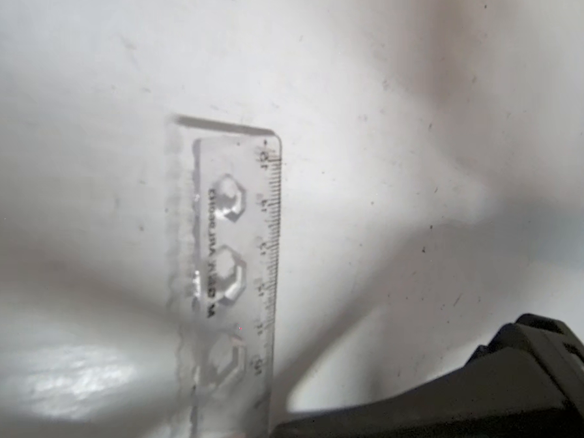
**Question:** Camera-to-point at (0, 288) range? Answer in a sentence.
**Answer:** The distance between the lens and the point at (0, 288) is 6.4 centimeters.

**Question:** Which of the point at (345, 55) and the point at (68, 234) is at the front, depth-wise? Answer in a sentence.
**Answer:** When the point at (345, 55) and the point at (68, 234) are compared by distance to the camera, the closer is the point at (68, 234).

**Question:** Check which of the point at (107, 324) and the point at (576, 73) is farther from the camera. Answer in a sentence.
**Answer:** Depth comparison of the point at (107, 324) and the point at (576, 73): the farther is the point at (576, 73).

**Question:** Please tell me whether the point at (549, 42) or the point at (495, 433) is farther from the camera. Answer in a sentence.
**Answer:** When the point at (549, 42) and the point at (495, 433) are compared by camera distance, the farther is the point at (549, 42).

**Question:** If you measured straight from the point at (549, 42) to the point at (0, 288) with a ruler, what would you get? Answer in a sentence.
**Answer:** distance from the point at (549, 42) to the point at (0, 288) is roughly 28.9 centimeters

